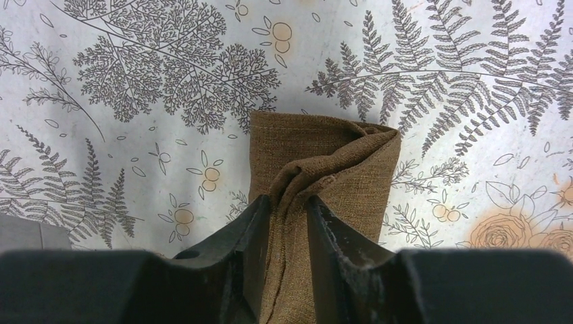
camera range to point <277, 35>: 165 millimeters
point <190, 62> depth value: 170 millimeters
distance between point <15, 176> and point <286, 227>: 182 millimeters
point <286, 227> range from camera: 172 millimeters
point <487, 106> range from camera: 172 millimeters
